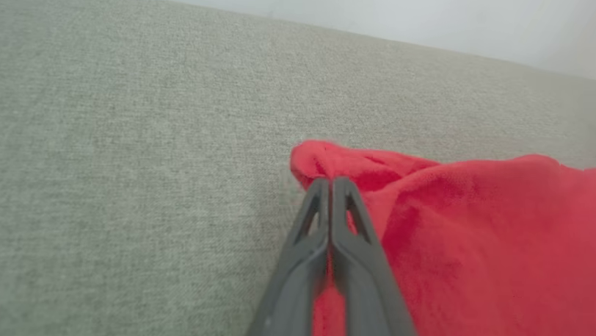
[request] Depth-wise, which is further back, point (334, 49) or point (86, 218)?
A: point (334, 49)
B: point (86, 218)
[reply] A
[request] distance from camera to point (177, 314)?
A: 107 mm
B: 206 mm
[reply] A
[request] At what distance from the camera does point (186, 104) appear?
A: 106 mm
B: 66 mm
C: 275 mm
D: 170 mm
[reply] D
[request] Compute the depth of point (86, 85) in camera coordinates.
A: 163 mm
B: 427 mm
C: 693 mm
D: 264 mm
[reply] A
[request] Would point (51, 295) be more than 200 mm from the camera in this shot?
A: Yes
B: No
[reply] B
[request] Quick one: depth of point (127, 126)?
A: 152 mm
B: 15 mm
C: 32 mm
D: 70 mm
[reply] A
